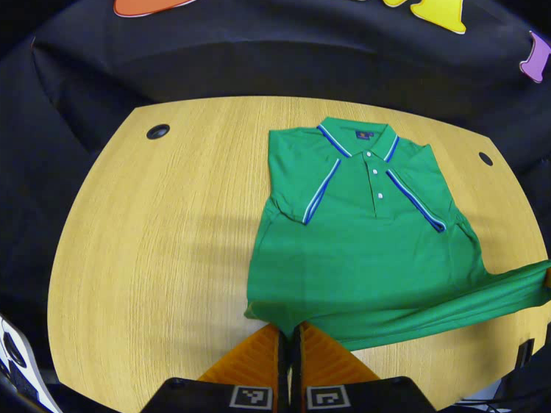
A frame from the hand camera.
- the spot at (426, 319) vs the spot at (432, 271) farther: spot at (432, 271)
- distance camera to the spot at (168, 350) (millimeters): 219
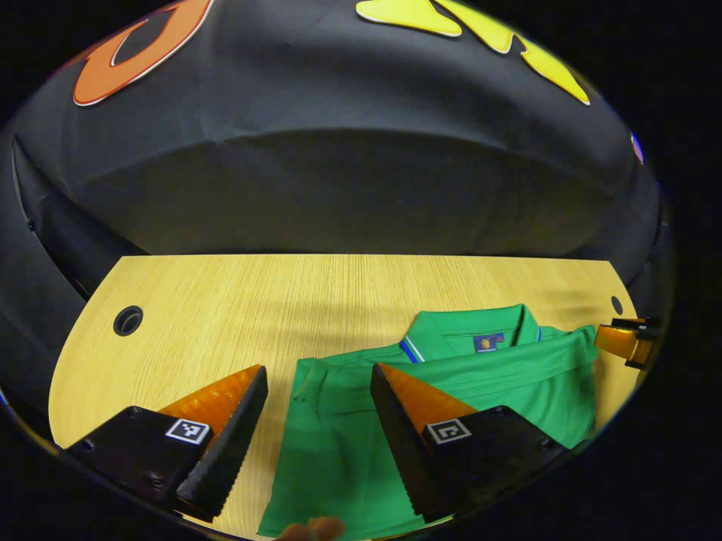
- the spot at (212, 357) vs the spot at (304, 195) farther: spot at (304, 195)
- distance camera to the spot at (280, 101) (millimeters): 166
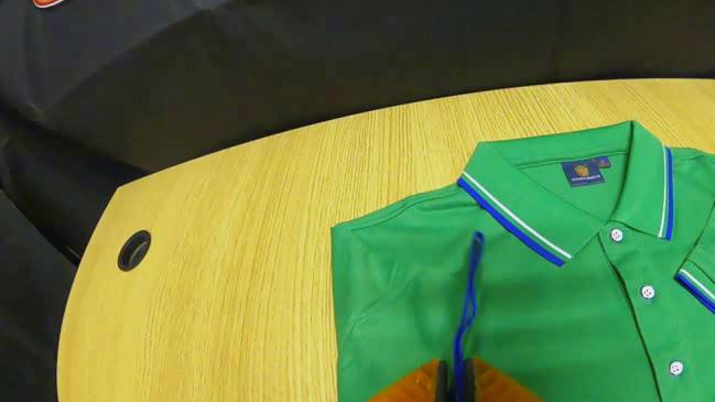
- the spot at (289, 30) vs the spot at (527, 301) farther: spot at (289, 30)
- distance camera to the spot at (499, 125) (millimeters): 294
